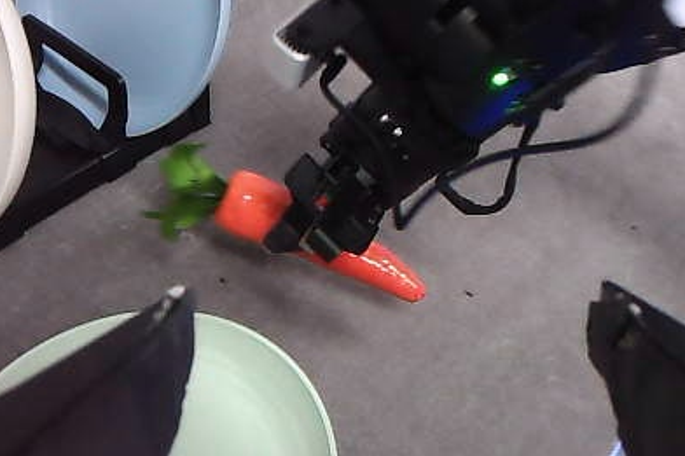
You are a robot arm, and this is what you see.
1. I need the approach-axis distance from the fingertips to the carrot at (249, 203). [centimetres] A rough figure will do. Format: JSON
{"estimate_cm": 36}
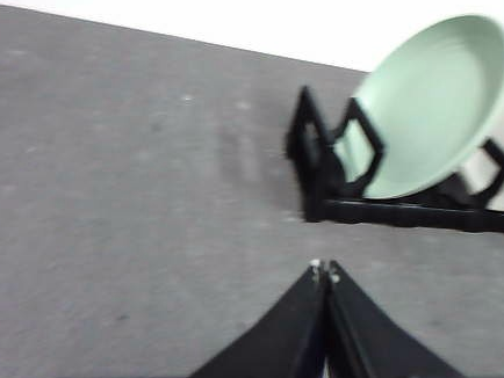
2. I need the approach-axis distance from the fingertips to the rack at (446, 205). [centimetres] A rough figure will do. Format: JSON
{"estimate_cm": 35}
